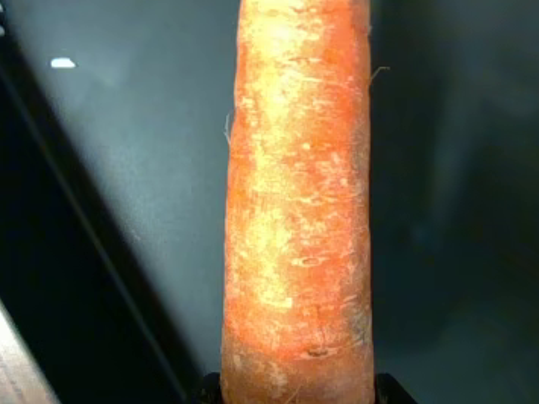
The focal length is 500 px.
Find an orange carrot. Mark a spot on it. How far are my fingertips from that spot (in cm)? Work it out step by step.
Where the fingertips would meet: at (287, 400), depth: about 9.5 cm
Orange carrot: at (296, 344), depth: about 7.7 cm
Forward = object depth - fingertip depth = 7.7 - 9.5 = -1.8 cm
Right of the fingertips: about 0.2 cm
Down from the fingertips: about -1.5 cm
Distance = sqrt(forward^2 + right^2 + down^2) = sqrt((-1.8)^2 + 0.2^2 + (-1.5)^2) = 2.4 cm
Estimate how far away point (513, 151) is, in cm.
14.7
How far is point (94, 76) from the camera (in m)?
0.141
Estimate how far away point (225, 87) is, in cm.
14.2
